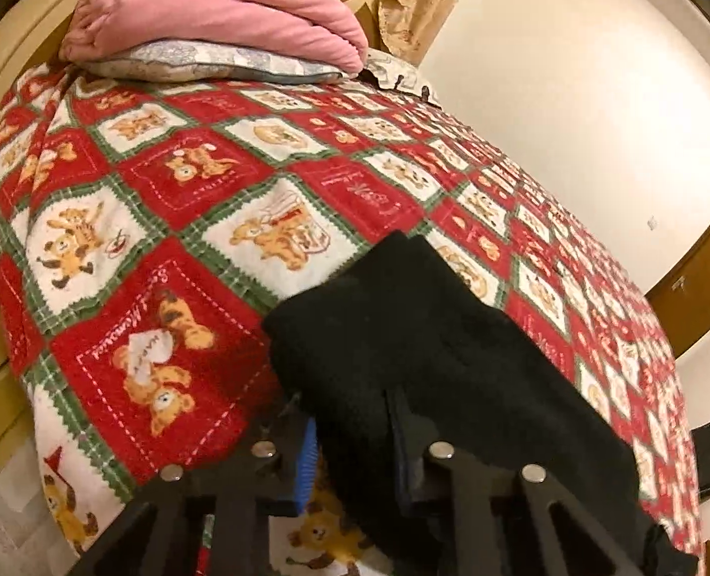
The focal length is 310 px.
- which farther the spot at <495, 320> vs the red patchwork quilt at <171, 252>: spot at <495, 320>
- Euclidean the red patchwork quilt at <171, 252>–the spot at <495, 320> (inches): 7
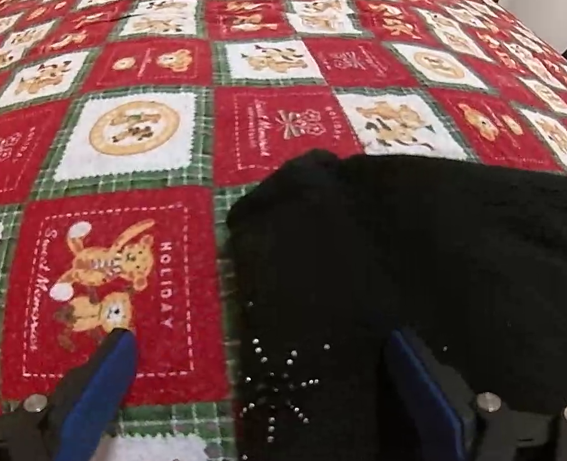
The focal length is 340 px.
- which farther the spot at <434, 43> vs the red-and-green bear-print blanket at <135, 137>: spot at <434, 43>
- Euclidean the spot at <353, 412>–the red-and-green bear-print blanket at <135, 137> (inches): 6
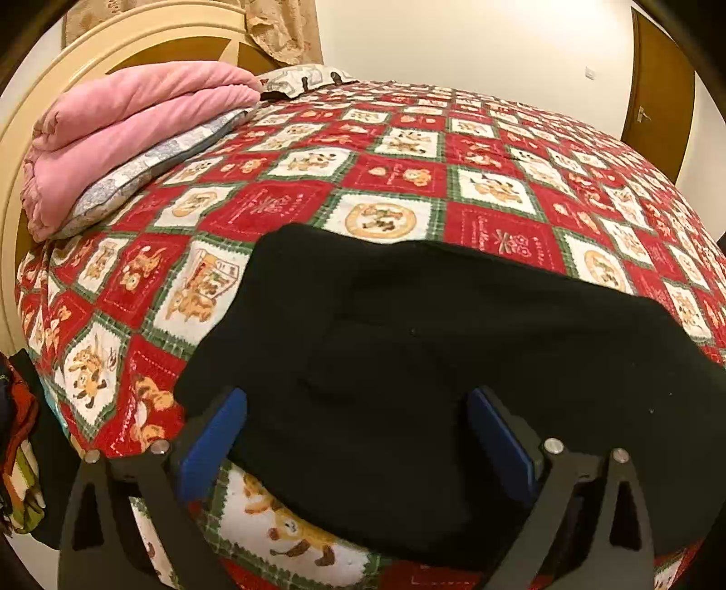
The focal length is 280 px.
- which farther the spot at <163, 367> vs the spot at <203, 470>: spot at <163, 367>
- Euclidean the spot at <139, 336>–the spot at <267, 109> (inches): 26
